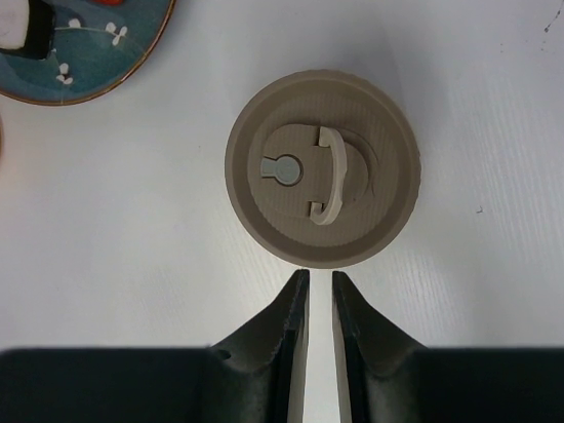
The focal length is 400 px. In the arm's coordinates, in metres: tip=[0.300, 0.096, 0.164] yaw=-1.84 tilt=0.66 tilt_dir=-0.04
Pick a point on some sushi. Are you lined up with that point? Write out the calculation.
Sushi: pixel (23, 18)
Where the gripper would land, going straight down: (349, 223)
Error right in the picture ~ -0.220 m
Error up in the picture ~ 0.130 m
Picture right, in the arm's axes = (cos(yaw), sin(yaw)) = (cos(-1.84), sin(-1.84)) = (-0.266, -0.964)
Picture up, in the arm's axes = (-sin(yaw), cos(yaw)) = (0.964, -0.266)
Move = error right * picture right + error up * picture up = -0.220 * (-0.266, -0.964) + 0.130 * (0.964, -0.266) = (0.184, 0.177) m
New position = tip + move = (0.300, 0.096) + (0.184, 0.177) = (0.484, 0.273) m
Length of the move = sqrt(0.184**2 + 0.177**2) = 0.255 m
Lined up (within 0.02 m)? 0.255 >= 0.02, so no
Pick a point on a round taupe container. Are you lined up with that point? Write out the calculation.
Round taupe container: pixel (323, 161)
Where the gripper would land, going straight down: (349, 223)
Error right in the picture ~ -0.014 m
Error up in the picture ~ 0.037 m
Picture right, in the arm's axes = (cos(yaw), sin(yaw)) = (cos(-1.84), sin(-1.84)) = (-0.266, -0.964)
Picture up, in the arm's axes = (-sin(yaw), cos(yaw)) = (0.964, -0.266)
Move = error right * picture right + error up * picture up = -0.014 * (-0.266, -0.964) + 0.037 * (0.964, -0.266) = (0.039, 0.004) m
New position = tip + move = (0.300, 0.096) + (0.039, 0.004) = (0.339, 0.100) m
Length of the move = sqrt(0.039**2 + 0.004**2) = 0.039 m
Lined up (within 0.02 m)? 0.039 >= 0.02, so no
